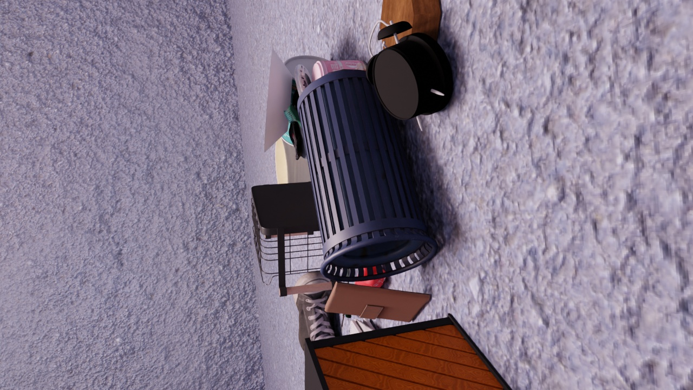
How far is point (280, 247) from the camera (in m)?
0.905
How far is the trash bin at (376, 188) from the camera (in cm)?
63.3
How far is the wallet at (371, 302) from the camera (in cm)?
64.5
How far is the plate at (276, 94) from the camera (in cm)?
84.1
